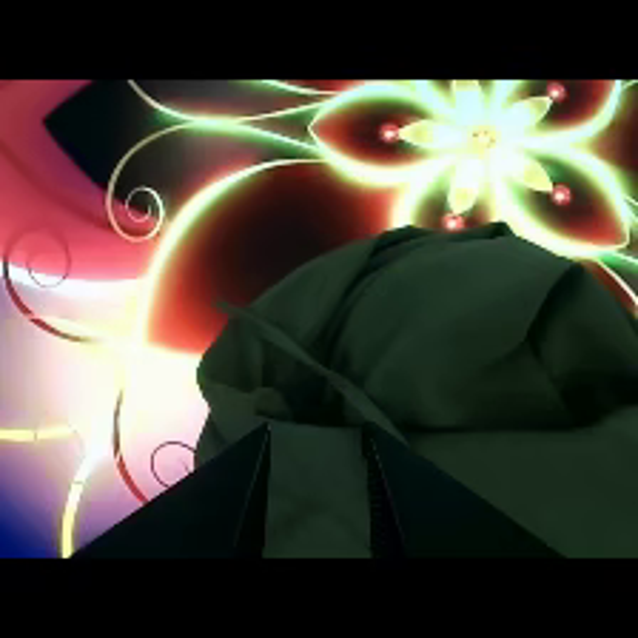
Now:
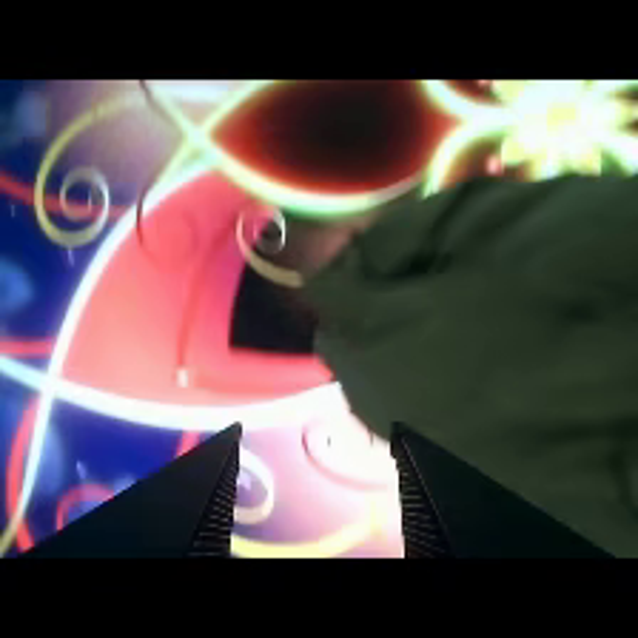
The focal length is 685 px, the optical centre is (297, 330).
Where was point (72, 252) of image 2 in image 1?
out of view
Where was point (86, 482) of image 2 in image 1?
out of view
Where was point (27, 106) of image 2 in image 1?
out of view
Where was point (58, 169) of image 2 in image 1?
out of view
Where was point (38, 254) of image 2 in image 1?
out of view
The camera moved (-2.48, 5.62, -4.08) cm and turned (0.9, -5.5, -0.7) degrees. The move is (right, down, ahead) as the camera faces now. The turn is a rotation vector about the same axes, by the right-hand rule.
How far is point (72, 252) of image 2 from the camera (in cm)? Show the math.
Same point in image 1: out of view, so can't triangulate
Depth by eye ≈ 56.1 cm
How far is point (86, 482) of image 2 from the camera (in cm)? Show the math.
Same point in image 1: out of view, so can't triangulate
Depth by eye ≈ 51.6 cm
